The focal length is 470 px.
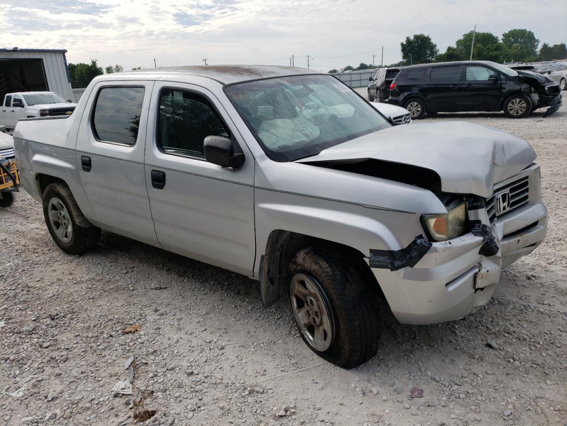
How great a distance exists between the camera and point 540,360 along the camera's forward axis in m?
3.01

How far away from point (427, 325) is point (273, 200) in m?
1.51

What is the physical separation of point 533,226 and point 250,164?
2011 millimetres

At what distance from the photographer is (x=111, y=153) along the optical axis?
4086 mm

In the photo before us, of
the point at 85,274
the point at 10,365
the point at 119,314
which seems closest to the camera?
the point at 10,365

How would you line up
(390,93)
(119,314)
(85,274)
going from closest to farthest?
(119,314) < (85,274) < (390,93)

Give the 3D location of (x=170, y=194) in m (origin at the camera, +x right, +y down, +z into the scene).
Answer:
(-0.87, -0.14, 3.68)

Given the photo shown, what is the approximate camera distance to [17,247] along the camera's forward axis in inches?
219

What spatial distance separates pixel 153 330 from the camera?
12.1ft

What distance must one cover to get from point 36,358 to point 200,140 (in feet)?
6.46

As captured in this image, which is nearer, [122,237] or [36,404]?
[36,404]

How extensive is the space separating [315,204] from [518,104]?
41.8 ft

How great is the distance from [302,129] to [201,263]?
201 cm

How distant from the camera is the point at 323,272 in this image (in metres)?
2.89

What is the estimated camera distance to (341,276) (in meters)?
2.86

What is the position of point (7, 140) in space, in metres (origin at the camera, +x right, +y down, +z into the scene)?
(-4.96, -1.31, 8.54)

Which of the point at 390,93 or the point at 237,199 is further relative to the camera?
the point at 390,93

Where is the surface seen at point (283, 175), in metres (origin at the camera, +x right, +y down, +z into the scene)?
(0.00, -0.24, 3.02)

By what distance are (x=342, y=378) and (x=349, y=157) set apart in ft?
4.53

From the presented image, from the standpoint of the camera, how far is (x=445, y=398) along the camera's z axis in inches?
108

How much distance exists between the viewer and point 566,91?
21859 mm

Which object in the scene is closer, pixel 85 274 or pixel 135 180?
pixel 135 180

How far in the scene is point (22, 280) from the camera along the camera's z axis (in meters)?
4.67
